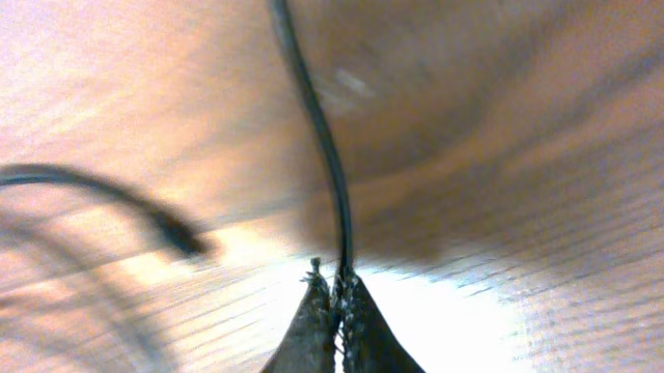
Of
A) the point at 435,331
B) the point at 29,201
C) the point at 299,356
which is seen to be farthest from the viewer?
the point at 29,201

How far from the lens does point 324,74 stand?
0.108 meters

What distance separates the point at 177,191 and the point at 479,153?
0.349 ft

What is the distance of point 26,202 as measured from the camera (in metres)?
0.146

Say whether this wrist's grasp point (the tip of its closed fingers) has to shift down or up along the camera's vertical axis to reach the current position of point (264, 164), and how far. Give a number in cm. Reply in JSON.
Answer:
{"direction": "up", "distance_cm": 4.2}

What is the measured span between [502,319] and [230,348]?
0.329 feet

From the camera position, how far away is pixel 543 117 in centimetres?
9.6

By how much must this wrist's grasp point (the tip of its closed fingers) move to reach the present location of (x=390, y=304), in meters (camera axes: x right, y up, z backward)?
(0.021, -0.006, -0.020)

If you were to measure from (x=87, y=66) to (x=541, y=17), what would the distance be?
15.6 cm

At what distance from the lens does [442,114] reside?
0.102 m

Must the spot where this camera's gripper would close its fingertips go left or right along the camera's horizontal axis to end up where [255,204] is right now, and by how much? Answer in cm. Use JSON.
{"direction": "left", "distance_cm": 2.6}

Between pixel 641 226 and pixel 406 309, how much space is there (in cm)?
7.2

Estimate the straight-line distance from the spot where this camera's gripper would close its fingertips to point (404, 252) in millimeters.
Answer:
32

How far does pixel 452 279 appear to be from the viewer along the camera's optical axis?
10.8cm

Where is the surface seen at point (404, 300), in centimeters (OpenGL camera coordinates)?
(2.5, -3.9, -11.3)

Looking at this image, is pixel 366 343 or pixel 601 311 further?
pixel 601 311

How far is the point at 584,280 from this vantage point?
0.100 metres

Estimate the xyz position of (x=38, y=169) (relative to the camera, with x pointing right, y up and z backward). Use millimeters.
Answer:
(-123, 7, -141)

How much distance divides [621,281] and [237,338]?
0.427 feet

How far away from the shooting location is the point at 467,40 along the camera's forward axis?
0.319 feet

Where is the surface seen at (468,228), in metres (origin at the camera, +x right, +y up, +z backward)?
(0.044, -0.014, -0.105)

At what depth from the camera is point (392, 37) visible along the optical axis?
102mm

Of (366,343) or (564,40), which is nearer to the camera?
(366,343)

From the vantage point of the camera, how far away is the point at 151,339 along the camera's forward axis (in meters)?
0.141

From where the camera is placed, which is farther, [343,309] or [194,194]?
[194,194]

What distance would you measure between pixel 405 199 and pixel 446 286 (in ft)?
0.104

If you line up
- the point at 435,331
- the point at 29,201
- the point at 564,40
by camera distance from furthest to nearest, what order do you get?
the point at 29,201
the point at 435,331
the point at 564,40
